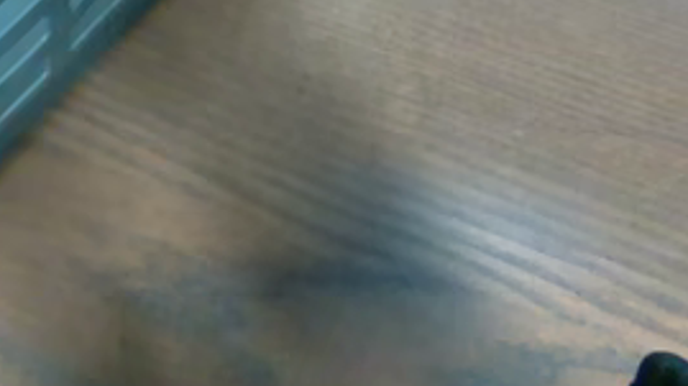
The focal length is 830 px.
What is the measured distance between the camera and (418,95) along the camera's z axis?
312 millimetres

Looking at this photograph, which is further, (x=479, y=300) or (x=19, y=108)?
(x=479, y=300)

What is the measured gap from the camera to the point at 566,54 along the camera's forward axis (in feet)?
1.097

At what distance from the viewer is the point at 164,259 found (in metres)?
0.265

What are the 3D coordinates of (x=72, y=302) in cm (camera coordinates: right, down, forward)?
(-8.4, 3.4, 25.3)

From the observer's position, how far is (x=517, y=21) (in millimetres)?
336

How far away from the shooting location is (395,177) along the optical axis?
0.972 feet

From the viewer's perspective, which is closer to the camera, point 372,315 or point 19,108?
point 19,108

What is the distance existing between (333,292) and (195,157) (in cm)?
6.5

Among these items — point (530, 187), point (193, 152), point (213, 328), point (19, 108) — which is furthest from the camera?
point (530, 187)

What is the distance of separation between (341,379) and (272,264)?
0.041 meters

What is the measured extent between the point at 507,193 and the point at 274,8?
0.355 feet

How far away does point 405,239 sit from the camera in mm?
287

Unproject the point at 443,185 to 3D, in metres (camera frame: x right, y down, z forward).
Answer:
(0.033, -0.003, 0.299)

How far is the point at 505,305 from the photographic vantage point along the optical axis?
28.6 cm

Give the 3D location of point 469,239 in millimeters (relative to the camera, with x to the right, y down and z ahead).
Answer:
(41, 15, 293)

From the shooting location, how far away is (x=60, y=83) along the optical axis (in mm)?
262

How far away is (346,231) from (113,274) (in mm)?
78

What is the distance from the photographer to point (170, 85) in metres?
0.291

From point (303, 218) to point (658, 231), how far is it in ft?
0.409

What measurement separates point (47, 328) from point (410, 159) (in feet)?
0.444

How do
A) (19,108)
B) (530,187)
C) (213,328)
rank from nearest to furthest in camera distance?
1. (19,108)
2. (213,328)
3. (530,187)

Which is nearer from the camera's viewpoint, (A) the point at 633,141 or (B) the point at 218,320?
(B) the point at 218,320
